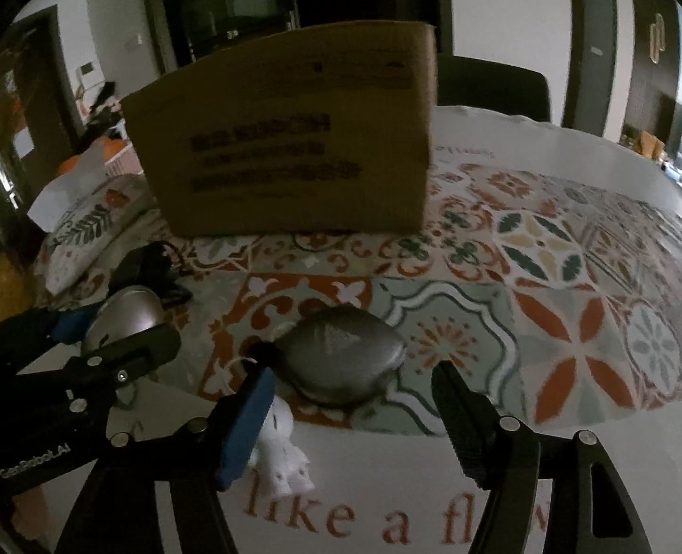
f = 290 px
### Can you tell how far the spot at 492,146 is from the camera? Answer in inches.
13.1in

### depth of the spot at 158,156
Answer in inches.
7.2in

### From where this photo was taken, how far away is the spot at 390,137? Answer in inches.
6.2in

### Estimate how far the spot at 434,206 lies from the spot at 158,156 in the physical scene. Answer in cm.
23.4cm

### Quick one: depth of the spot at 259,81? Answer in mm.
139mm

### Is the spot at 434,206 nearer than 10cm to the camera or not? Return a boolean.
false

